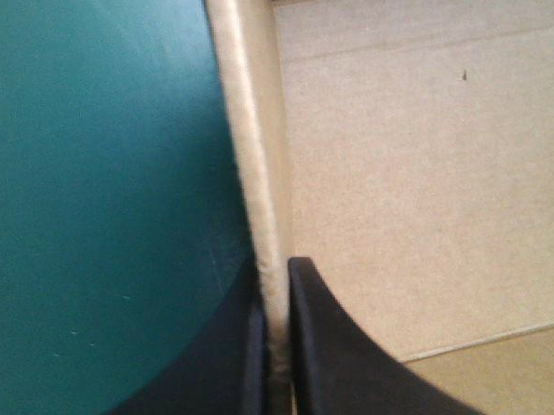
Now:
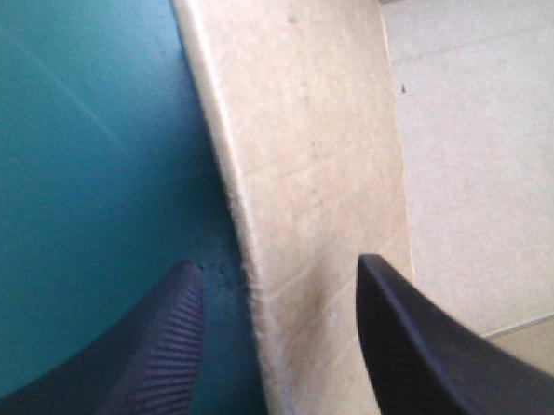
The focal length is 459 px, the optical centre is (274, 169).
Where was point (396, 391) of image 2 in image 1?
on the gripper
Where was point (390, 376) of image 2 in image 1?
on the gripper
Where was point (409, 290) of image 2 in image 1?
on the gripper
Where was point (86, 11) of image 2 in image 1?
out of view
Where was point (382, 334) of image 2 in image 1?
on the gripper
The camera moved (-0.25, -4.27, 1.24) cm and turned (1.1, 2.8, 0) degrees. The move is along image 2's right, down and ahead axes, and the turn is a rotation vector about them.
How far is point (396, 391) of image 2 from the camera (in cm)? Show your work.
In image 1: it moves with the camera, so can't triangulate
Depth ≈ 8.9 cm
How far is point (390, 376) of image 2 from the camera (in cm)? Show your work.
In image 1: it moves with the camera, so can't triangulate
Depth ≈ 9.2 cm
